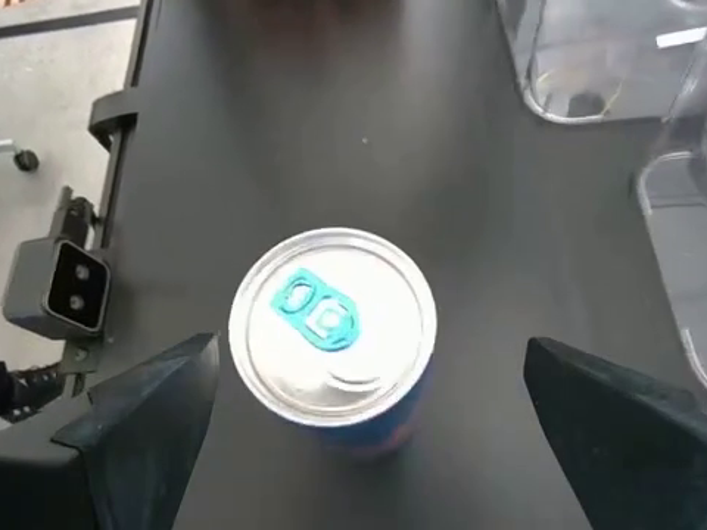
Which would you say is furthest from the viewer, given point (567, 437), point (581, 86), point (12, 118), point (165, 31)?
point (12, 118)

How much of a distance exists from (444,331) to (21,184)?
161.7 cm

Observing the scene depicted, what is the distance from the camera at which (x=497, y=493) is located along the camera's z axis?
219 mm

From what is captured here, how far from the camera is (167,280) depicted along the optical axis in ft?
0.924

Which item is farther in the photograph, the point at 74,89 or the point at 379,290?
the point at 74,89

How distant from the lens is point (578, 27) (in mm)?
294

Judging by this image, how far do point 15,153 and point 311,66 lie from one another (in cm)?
148.2

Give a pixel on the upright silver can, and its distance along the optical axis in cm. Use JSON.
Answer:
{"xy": [330, 334], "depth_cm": 12.2}

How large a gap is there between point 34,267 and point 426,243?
21.1cm

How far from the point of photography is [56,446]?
5.6 cm

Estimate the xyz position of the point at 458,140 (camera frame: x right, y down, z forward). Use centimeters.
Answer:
(6.5, -7.8, 30.4)

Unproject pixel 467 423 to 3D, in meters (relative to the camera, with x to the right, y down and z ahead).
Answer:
(0.055, 0.076, 0.233)

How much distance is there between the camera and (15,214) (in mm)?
1383

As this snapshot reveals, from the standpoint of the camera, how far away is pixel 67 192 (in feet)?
0.917

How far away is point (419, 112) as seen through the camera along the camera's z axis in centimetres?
31.6

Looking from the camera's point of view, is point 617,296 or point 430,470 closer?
point 430,470

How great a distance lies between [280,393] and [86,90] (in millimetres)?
1809

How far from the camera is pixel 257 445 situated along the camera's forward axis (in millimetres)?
237
